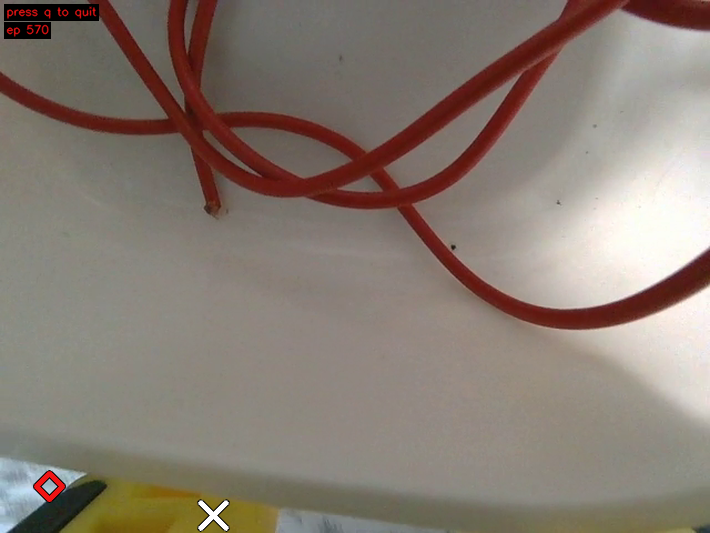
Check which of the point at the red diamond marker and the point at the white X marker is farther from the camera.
the point at the red diamond marker
